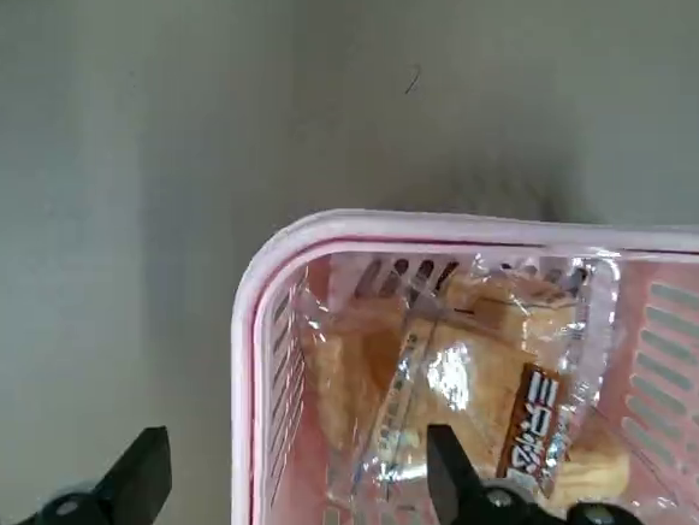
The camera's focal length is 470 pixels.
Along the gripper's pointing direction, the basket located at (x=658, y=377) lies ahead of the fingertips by 13.6 cm.
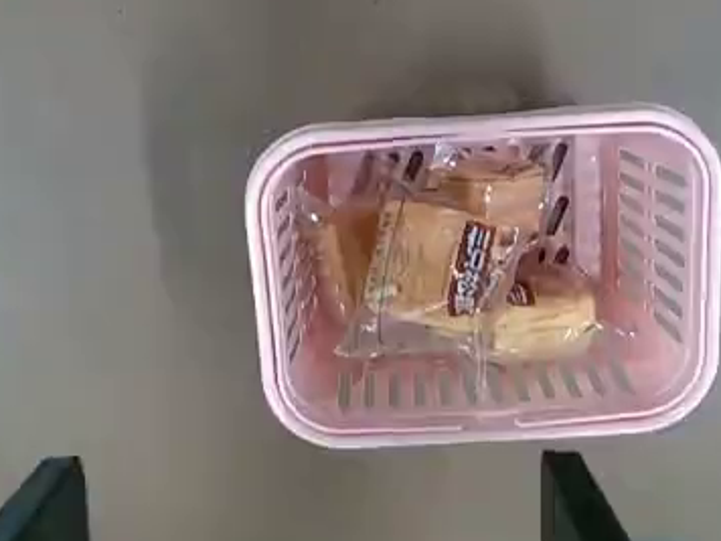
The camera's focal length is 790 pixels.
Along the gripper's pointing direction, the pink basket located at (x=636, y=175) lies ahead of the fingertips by 38.0 cm.
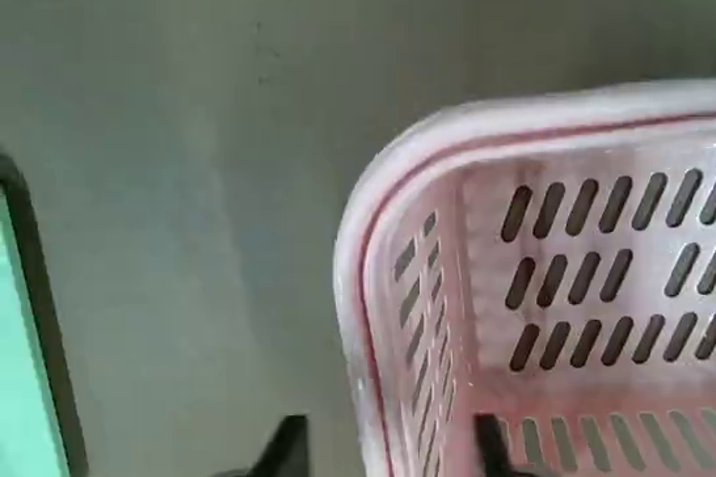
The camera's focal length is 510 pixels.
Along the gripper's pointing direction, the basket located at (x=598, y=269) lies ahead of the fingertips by 13.9 cm.
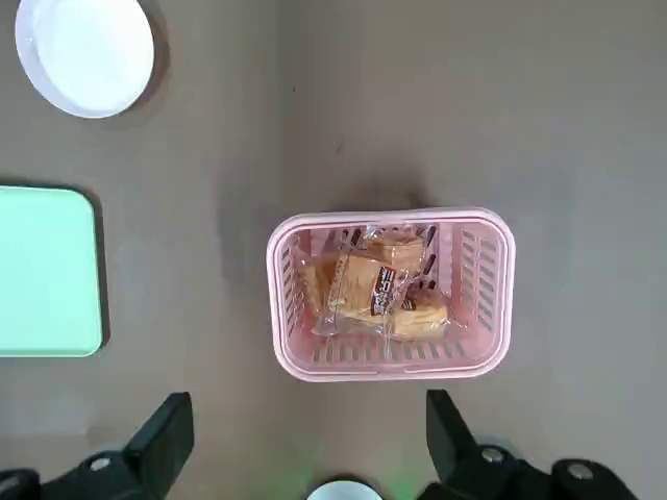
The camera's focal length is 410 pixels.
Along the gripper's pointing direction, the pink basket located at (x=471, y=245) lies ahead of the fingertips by 37.6 cm.
